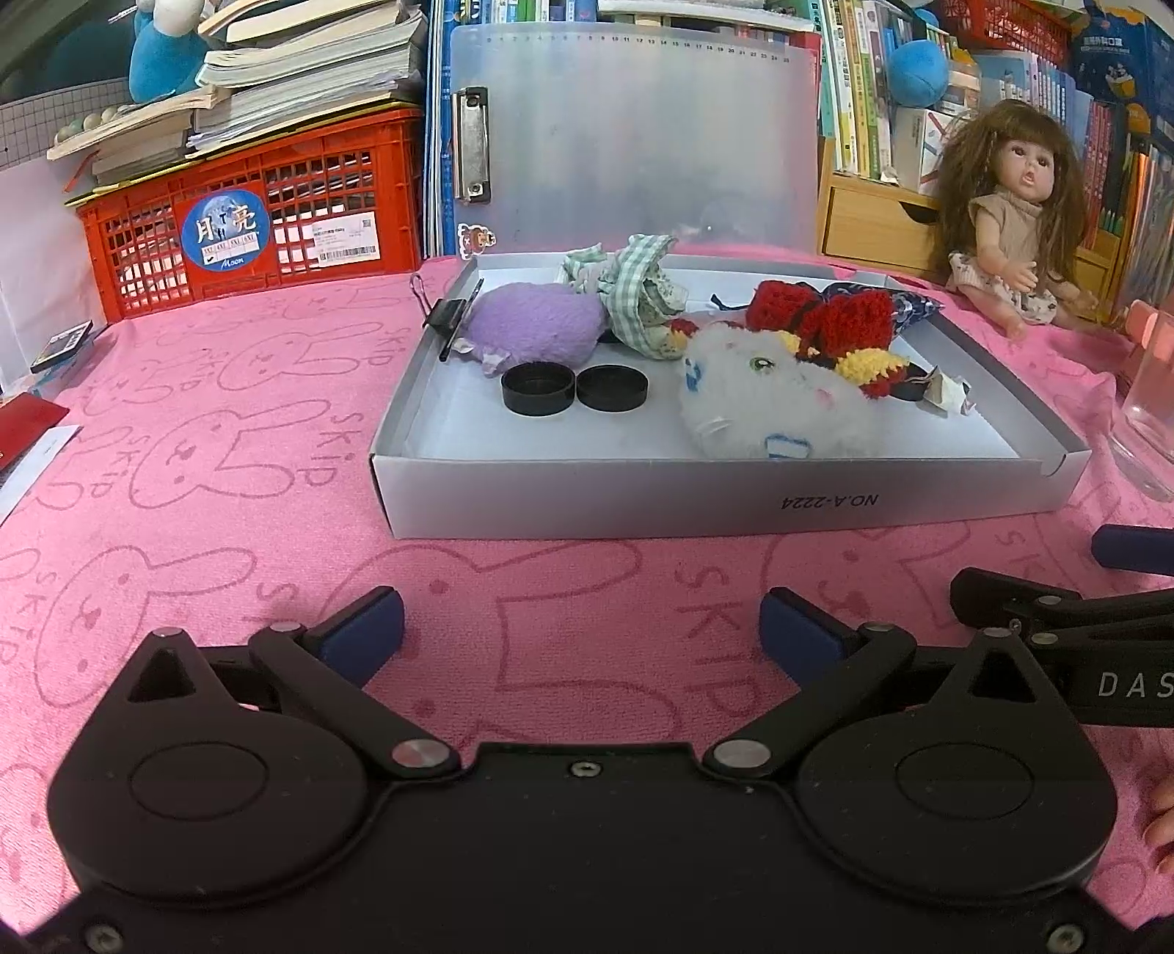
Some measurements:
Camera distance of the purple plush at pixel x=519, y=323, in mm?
255 mm
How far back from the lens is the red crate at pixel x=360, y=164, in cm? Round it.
38 cm
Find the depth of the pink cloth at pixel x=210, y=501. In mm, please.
191 mm
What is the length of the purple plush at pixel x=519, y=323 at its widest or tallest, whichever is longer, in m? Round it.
0.07 m
